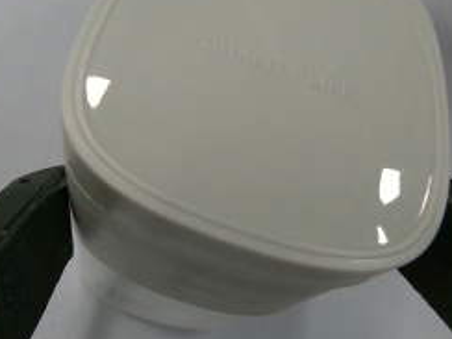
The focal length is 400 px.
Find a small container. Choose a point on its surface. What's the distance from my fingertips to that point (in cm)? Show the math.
Where the fingertips would meet: at (224, 190), depth ≈ 11.2 cm
Small container: at (256, 112), depth ≈ 7.2 cm
Ahead = object depth − fingertip depth = 7.2 − 11.2 = -4.0 cm
Right of the fingertips ≈ 0.2 cm
Down from the fingertips ≈ -1.5 cm
Distance = √(ahead² + right² + down²) = √((-4.0)² + 0.2² + (-1.5)²) = 4.3 cm
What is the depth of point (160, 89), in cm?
7.1
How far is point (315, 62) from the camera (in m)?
0.078
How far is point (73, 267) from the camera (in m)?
0.166
